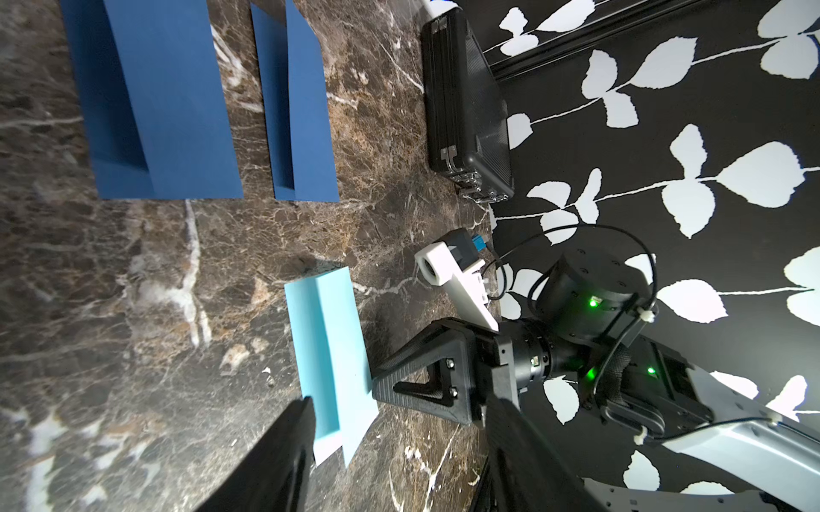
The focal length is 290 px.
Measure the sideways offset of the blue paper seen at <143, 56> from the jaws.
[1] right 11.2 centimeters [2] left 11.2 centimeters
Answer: [2]
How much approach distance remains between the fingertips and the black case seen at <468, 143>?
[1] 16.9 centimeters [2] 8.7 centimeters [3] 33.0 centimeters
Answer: [3]
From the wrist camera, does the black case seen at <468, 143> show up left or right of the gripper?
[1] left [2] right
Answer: [2]
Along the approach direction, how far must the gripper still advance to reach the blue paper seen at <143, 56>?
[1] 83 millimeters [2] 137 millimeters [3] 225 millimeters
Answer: [1]
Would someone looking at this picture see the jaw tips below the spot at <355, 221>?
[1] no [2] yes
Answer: [2]
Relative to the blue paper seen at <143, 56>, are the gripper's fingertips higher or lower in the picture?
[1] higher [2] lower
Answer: [2]
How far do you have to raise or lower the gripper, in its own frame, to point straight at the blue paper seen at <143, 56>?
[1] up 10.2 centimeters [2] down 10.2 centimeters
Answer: [1]
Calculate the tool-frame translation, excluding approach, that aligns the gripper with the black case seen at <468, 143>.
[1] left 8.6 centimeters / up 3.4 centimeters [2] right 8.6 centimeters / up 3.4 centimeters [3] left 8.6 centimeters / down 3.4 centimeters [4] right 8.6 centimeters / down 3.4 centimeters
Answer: [2]
